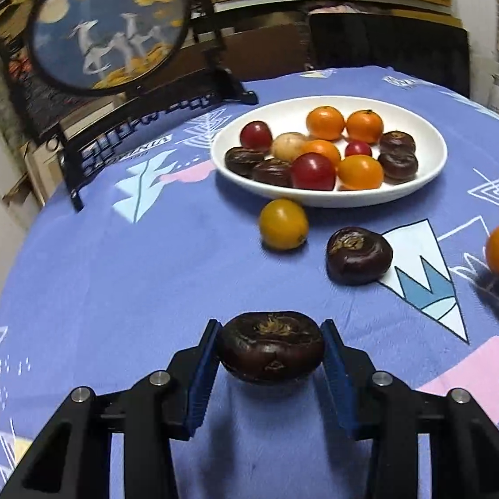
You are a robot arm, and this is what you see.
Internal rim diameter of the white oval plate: 25 centimetres
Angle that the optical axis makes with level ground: 45°
